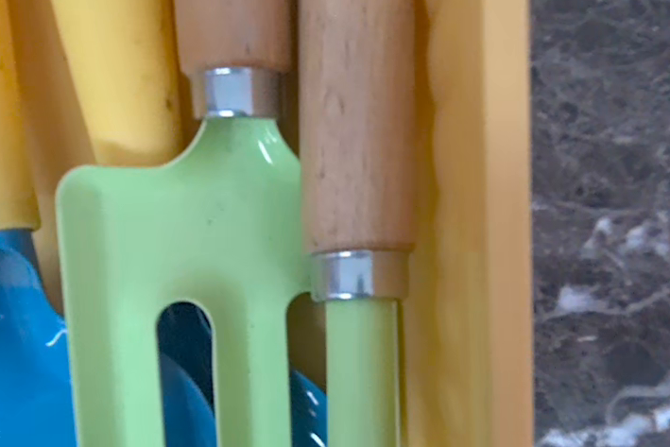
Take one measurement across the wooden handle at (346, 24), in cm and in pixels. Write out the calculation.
True size ≈ 2.0 cm
Edge pixels: (299, 25), (413, 24)
Size in pixels = √((413 - 299)² + (25 - 24)²) = 114 px
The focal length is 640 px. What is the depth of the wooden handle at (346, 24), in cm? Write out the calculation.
Distance from the camera = focal length · true size / size in pixels = 640 · 2.0 / 114 = 11.2 cm
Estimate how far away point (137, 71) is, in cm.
11.9
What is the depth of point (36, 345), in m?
0.130
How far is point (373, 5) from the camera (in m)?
0.106
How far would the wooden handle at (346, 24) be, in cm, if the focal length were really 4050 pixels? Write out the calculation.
Distance from the camera = focal length · true size / size in pixels = 4050 · 2.0 / 114 = 71.1 cm
